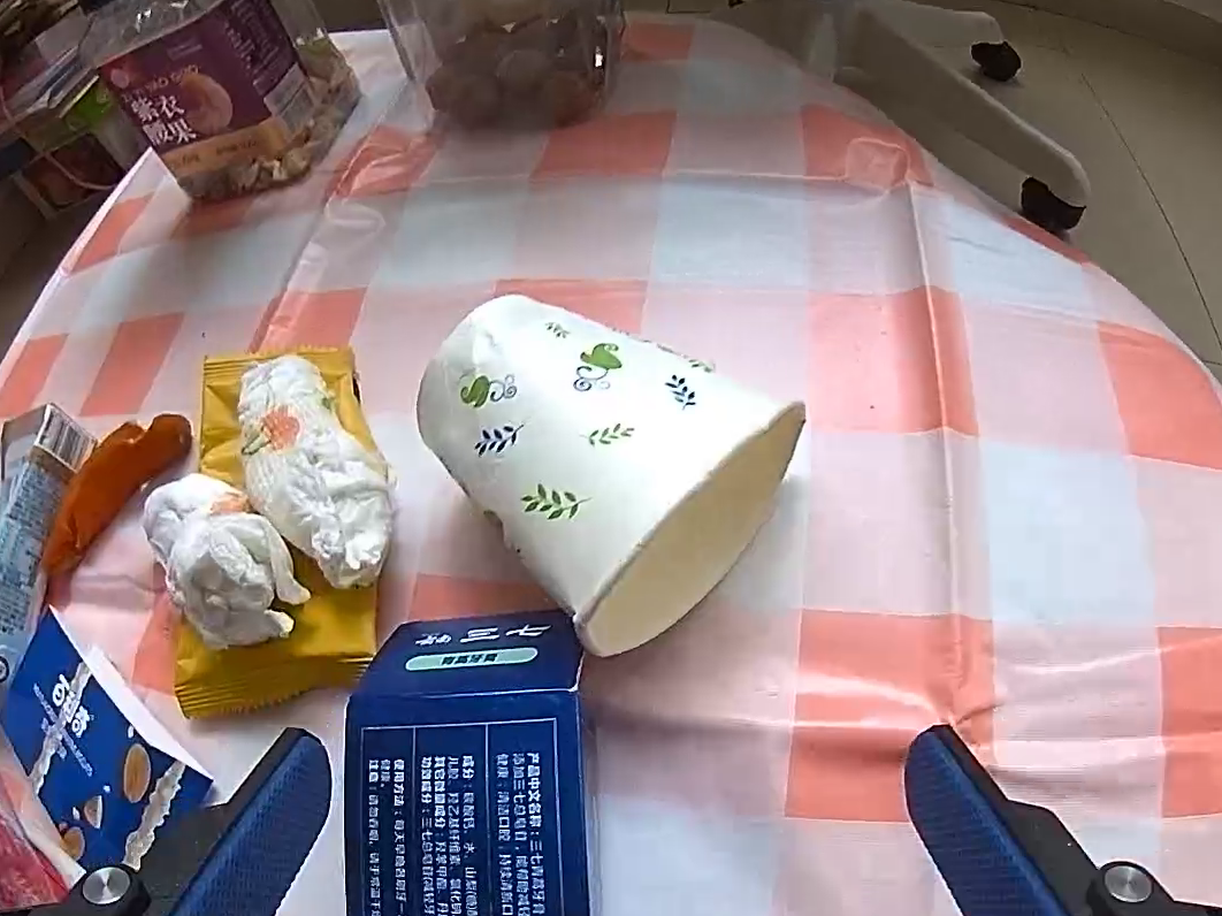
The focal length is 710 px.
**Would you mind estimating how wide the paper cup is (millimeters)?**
94 millimetres

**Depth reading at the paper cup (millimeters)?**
149 millimetres

